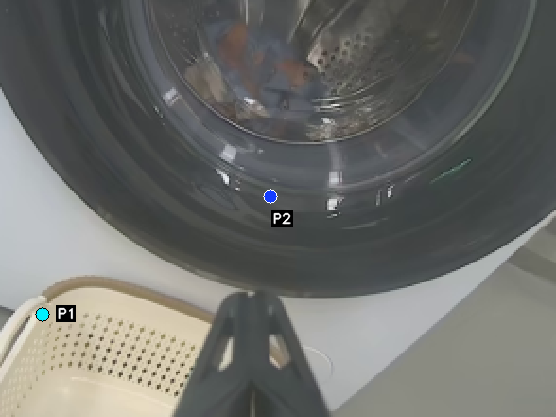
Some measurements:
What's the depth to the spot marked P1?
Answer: Maybe 42cm.
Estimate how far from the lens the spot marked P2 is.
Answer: Approximately 40cm.
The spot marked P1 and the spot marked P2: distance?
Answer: Looks like 23cm.
